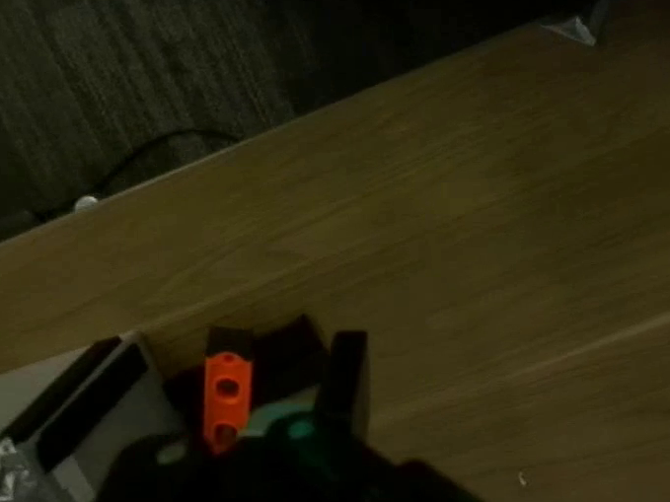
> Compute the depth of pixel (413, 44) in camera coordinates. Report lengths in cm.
127.5
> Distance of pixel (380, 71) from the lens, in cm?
129.9
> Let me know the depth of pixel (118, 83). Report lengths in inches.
54.4
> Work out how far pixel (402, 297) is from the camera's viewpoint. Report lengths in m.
0.669
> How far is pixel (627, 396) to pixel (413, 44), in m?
0.804
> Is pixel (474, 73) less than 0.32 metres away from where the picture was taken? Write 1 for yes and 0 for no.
0
